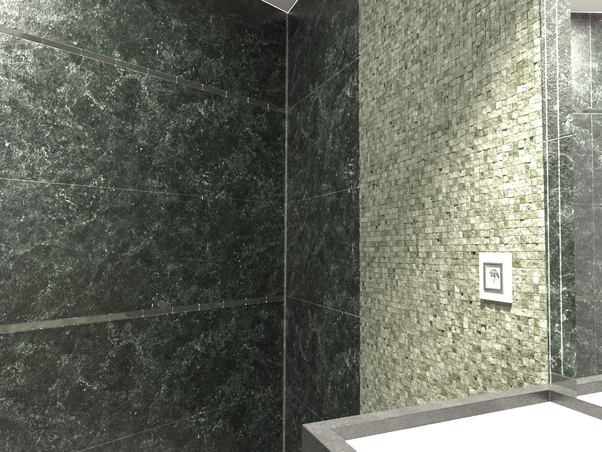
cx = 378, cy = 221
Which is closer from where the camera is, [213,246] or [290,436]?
[213,246]

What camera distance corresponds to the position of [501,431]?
3.56ft

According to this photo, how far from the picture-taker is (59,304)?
81.6 inches

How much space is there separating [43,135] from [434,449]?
1.94 meters

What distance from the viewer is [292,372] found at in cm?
293

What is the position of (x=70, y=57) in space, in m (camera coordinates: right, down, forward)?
(-1.28, -0.68, 2.13)

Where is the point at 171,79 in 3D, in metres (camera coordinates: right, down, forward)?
(-1.00, -0.69, 2.51)

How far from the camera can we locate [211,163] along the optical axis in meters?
2.68

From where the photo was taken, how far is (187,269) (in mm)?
2549

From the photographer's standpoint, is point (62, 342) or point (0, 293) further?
point (62, 342)

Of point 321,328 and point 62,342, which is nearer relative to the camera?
point 62,342

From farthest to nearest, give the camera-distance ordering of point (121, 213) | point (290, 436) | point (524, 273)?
point (290, 436) → point (121, 213) → point (524, 273)

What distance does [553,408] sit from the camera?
3.66ft

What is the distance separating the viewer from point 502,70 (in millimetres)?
1387

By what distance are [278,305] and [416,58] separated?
5.86ft

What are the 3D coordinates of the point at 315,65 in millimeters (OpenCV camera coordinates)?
(-324, -819, 2691)

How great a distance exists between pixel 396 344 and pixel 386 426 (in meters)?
0.91

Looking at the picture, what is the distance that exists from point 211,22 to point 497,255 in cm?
212

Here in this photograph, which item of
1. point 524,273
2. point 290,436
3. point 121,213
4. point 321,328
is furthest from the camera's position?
point 290,436

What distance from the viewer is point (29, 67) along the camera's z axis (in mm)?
2008

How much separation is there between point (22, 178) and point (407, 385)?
166 cm

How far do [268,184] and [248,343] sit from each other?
2.97 feet

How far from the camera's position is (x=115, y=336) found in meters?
2.25
